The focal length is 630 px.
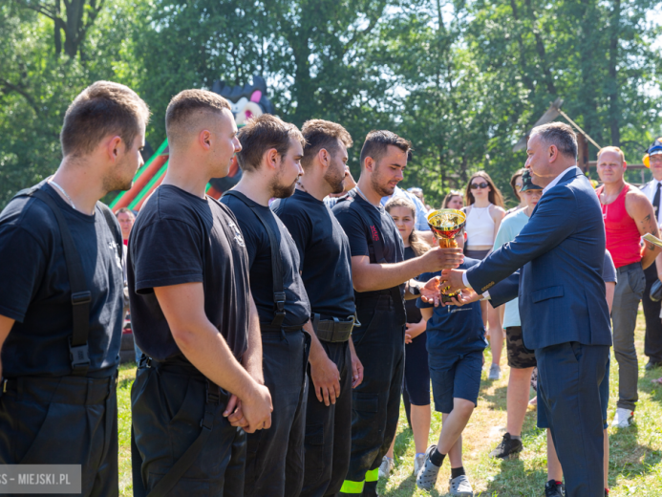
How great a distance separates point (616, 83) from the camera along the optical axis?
89.9 feet

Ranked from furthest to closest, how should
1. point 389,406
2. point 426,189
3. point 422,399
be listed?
point 426,189 → point 422,399 → point 389,406

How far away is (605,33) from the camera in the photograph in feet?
90.8

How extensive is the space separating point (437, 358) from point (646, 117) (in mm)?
28641

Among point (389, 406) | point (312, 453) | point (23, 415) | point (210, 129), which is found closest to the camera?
point (23, 415)

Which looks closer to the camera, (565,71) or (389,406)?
(389,406)

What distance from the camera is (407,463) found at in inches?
220

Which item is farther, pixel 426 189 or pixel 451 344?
pixel 426 189

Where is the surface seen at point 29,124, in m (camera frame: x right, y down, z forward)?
(-13.23, -5.42, 27.24)

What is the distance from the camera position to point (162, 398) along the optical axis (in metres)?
2.54

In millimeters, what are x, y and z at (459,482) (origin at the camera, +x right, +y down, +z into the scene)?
(1011, 1832, 4920)

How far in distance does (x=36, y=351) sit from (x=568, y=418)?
3094 mm

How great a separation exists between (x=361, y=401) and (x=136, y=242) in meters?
2.19

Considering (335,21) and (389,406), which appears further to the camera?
(335,21)

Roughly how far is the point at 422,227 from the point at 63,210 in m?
5.21

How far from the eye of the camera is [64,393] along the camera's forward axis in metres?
2.22

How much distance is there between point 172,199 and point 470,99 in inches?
992

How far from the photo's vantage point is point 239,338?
271 centimetres

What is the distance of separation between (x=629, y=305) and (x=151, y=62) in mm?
23449

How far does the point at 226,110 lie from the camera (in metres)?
2.78

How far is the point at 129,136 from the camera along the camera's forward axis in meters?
2.45

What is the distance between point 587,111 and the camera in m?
27.7

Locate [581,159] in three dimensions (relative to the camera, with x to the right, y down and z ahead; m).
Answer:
(4.85, -1.73, 12.18)
